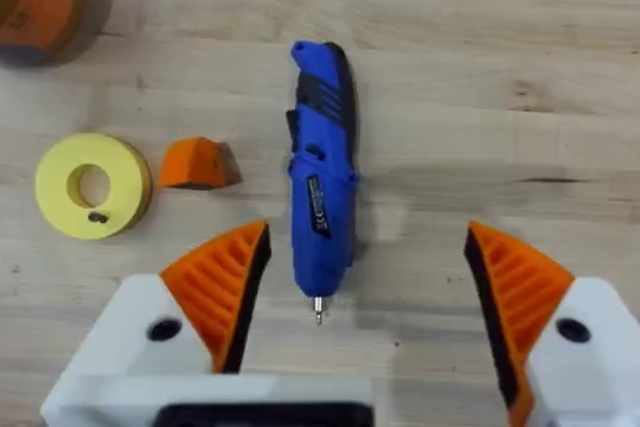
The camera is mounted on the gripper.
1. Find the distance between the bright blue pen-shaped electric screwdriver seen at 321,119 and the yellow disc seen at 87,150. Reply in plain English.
About 200 mm, straight-line.
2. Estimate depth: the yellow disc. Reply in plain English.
Looks like 361 mm.
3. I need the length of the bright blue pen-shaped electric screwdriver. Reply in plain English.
It measures roughly 219 mm.
